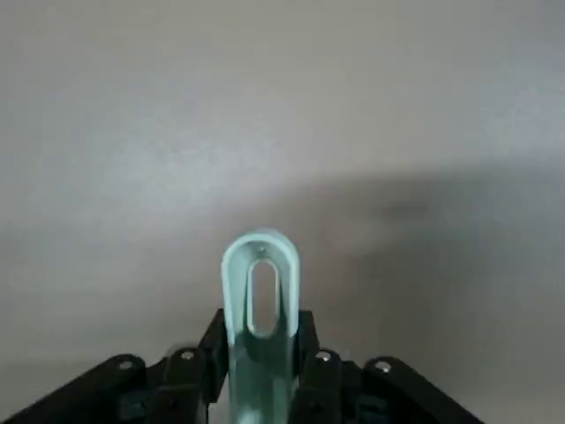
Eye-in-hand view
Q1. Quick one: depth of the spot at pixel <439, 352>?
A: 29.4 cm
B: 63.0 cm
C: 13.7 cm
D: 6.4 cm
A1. A: 29.4 cm

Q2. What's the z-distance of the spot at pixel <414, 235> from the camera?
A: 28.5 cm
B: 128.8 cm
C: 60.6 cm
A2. A: 28.5 cm

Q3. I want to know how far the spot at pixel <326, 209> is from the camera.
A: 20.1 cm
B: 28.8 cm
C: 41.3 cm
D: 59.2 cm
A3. B: 28.8 cm

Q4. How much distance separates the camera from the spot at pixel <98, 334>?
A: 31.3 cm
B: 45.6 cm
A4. A: 31.3 cm

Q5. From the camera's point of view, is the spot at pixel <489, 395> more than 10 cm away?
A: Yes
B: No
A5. A: Yes

